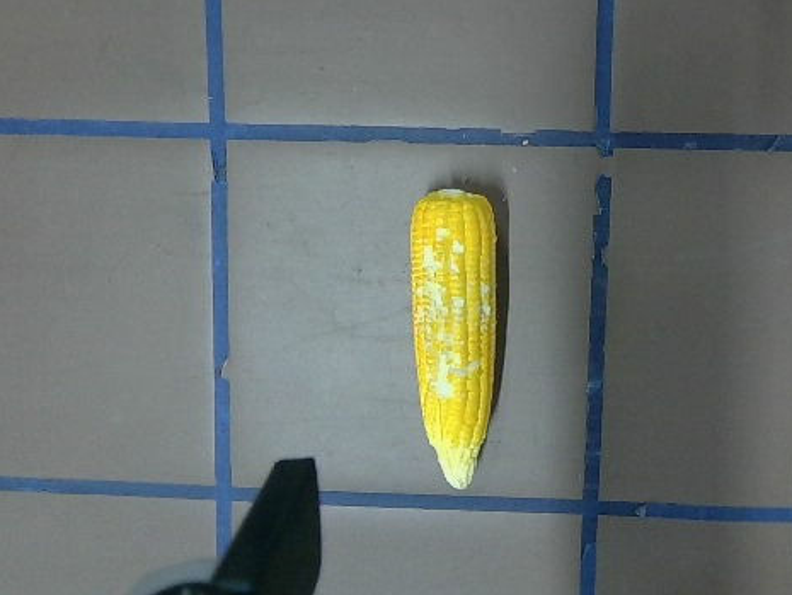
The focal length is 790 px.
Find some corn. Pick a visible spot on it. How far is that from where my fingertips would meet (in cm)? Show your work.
Where the fingertips would meet: at (552, 474), depth: about 16.0 cm
Corn: at (450, 220), depth: about 50.1 cm
Ahead = object depth - fingertip depth = 50.1 - 16.0 = 34.1 cm
Right of the fingertips: about -3.8 cm
Down from the fingertips: about -3.8 cm
Straight-line distance = sqrt(ahead^2 + right^2 + down^2) = sqrt(34.1^2 + (-3.8)^2 + (-3.8)^2) = 34.5 cm
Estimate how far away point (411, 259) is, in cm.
51.9
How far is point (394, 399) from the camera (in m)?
0.569
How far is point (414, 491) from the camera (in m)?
0.577
